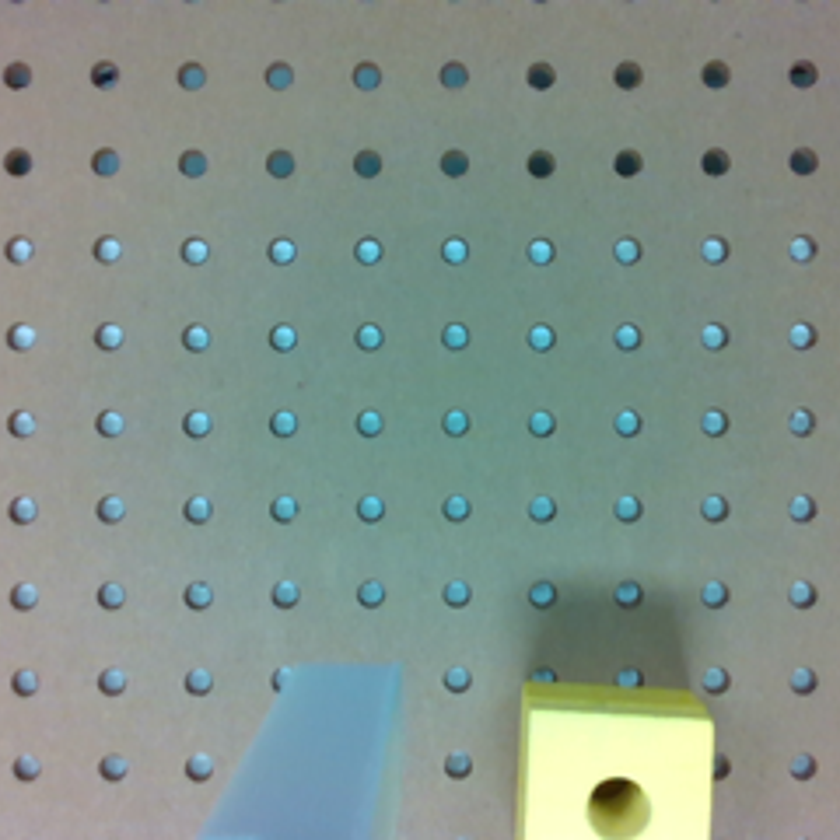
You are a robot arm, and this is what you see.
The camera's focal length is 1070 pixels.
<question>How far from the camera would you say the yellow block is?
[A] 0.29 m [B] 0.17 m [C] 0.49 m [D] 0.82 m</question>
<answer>A</answer>
